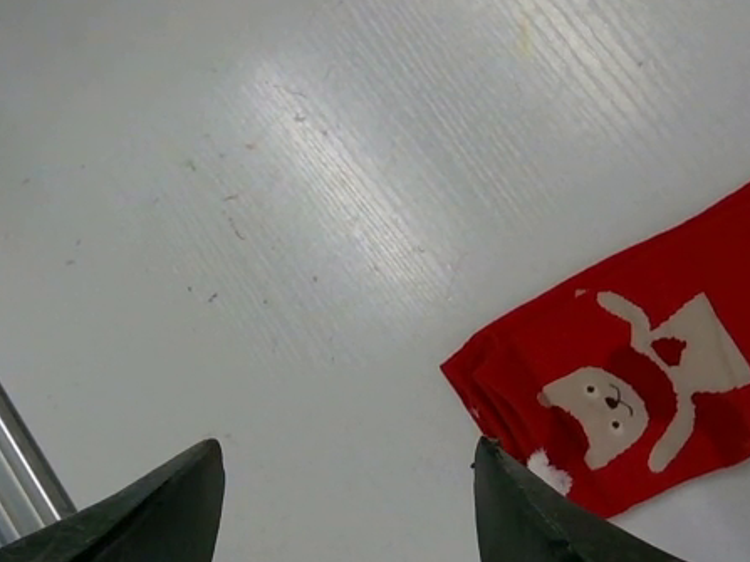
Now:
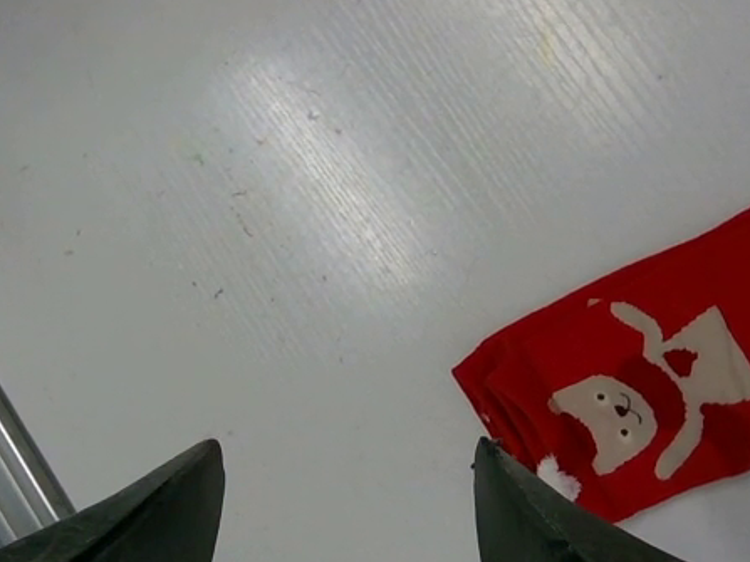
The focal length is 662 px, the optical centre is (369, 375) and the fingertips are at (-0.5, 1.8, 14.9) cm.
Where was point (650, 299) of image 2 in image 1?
[636, 288]
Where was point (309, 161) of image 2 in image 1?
[297, 163]
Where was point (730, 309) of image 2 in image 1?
[718, 295]
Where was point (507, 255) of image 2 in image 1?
[494, 249]
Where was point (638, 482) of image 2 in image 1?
[631, 475]
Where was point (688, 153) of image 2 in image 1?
[672, 139]
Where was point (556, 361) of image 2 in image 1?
[544, 354]
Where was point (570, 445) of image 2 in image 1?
[561, 439]
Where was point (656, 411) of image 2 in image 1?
[647, 402]
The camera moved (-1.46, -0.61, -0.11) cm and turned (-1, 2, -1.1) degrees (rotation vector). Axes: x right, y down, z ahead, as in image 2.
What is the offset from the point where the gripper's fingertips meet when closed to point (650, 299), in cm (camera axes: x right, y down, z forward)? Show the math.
Match in image 1: (636, 288)
Lens distortion: small
Without the rotation = (636, 288) rotated by (1, -2, 1.1) degrees = (612, 282)
Shift in x = 612 − 650 = -38 px
Pixels from centre = 612 − 369 = 243 px
Depth = (focal length × move right − pixels from centre × move ahead) ÷ shift = (662 × (-1.46) − 243 × (-0.11)) ÷ (-38) = (-966.52 − (-26.73)) ÷ (-38) = -939.79 ÷ (-38) = 24.7 cm
Right of the camera = (x − centre x) × depth ÷ focal length = (650 − 369) × 24.7 ÷ 662 = 10.5 cm
Down from the camera = (y − centre y) × depth ÷ focal length = (299 − 375) × 24.7 ÷ 662 = -2.8 cm
From the fingertips = (right, down, depth) − fingertips = (10.5, -2.8, 24.7) − (-0.5, 1.8, 14.9) = (11.0, -4.6, 9.8) cm
Between the fingers? no
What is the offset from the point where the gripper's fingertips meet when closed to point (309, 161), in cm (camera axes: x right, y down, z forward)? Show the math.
Match in image 1: (297, 163)
Lens distortion: small
Without the rotation = (297, 163) rotated by (1, -2, 1.1) degrees = (277, 148)
Shift in x = 277 − 309 = -32 px
Pixels from centre = 277 − 369 = -92 px
Depth = (focal length × move right − pixels from centre × move ahead) ÷ shift = (662 × (-1.46) − (-92) × (-0.11)) ÷ (-32) = (-966.52 − 10.12) ÷ (-32) = -976.64 ÷ (-32) = 30.5 cm
Right of the camera = (x − centre x) × depth ÷ focal length = (309 − 369) × 30.5 ÷ 662 = -2.8 cm
Down from the camera = (y − centre y) × depth ÷ focal length = (161 − 375) × 30.5 ÷ 662 = -9.9 cm
From the fingertips = (right, down, depth) − fingertips = (-2.8, -9.9, 30.5) − (-0.5, 1.8, 14.9) = (-2.3, -11.7, 15.6) cm
Between the fingers? no
